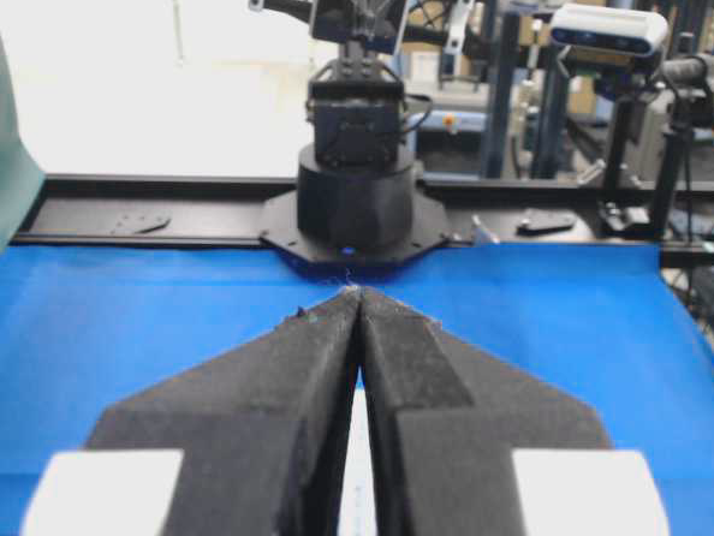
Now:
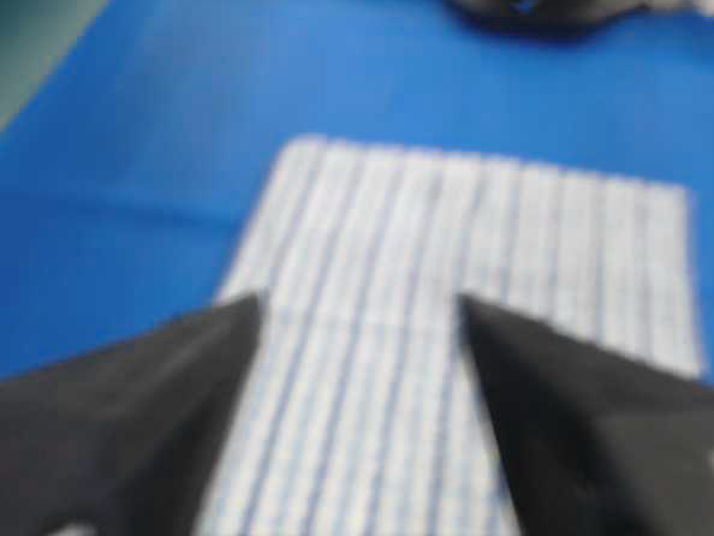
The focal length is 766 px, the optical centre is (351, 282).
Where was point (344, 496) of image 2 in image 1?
out of view
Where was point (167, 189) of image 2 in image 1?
[43, 437]
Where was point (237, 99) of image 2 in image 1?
[103, 352]
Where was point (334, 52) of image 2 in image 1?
[186, 303]
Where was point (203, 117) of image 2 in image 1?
[73, 371]
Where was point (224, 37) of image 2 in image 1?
[89, 302]
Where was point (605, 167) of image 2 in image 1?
hidden
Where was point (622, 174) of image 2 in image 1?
hidden
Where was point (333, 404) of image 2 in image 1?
out of view
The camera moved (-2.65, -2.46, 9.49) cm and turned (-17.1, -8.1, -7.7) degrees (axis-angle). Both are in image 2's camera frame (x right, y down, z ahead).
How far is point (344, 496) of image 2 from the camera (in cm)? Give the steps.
Same point in image 1: out of view, so can't triangulate
Depth ≈ 34.0 cm
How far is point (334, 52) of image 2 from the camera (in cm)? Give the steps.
Same point in image 1: (186, 303)
Lens distortion: small
With the camera's turn undone = (186, 303) rotated by (17.1, 8.1, 7.7) degrees = (307, 56)
Shift in x = 307 − 334 = -27 px
Pixels from centre = 307 − 351 = -44 px
Depth = (focal length × move right − pixels from centre × move ahead) / shift = (766 × (-2.65) − (-44) × 9.49) / (-27) = (-2029.9 − (-417.56)) / (-27) = -1612.34 / (-27) = 59.7 cm
